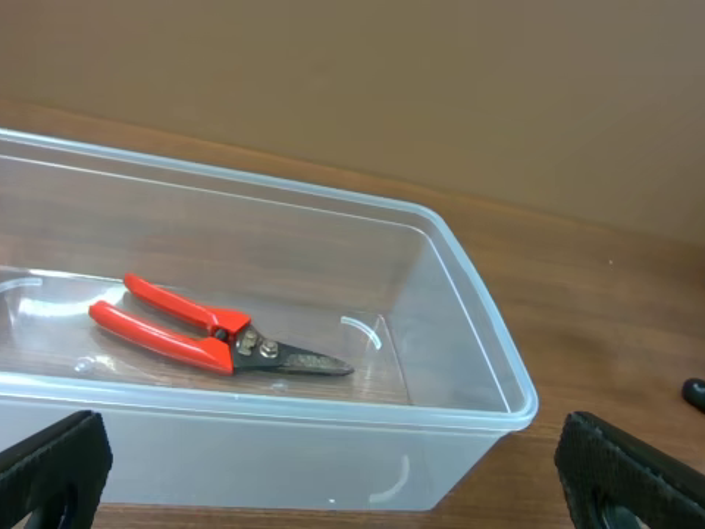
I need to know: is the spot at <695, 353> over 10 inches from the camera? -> Yes.
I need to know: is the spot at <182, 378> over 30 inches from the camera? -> No.
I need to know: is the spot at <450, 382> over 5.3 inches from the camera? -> Yes.
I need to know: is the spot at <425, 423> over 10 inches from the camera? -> No.
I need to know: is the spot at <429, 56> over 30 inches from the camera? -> No.
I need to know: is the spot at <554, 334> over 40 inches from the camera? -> No.
